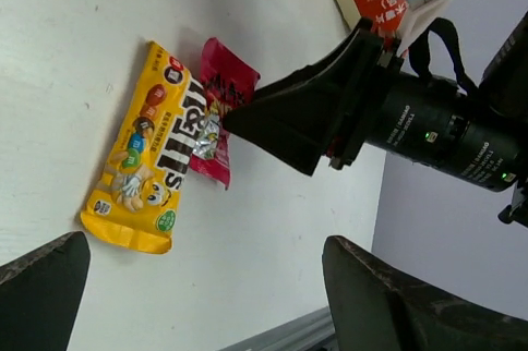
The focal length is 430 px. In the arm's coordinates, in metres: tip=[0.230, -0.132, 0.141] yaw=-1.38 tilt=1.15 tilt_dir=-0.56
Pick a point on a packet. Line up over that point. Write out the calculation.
Packet: pixel (131, 207)
Going straight down, the gripper lands at: (10, 207)
Error right in the image ≈ 0.064 m
Error up in the image ≈ -0.008 m
Image right, in the arm's axes = (cos(yaw), sin(yaw)) = (cos(-1.38), sin(-1.38)) = (0.190, -0.982)
Image up, in the arm's axes = (-sin(yaw), cos(yaw)) = (0.982, 0.190)
Move = error right · image right + error up · image up = 0.064 · (0.190, -0.982) + (-0.008) · (0.982, 0.190) = (0.004, -0.064) m
Goal = tip + move = (0.230, -0.132) + (0.004, -0.064) = (0.234, -0.196) m
Length of the move = √(0.004² + (-0.064)²) = 0.064 m
Already lined up (within 0.02 m)? 0.064 ≥ 0.02, so no
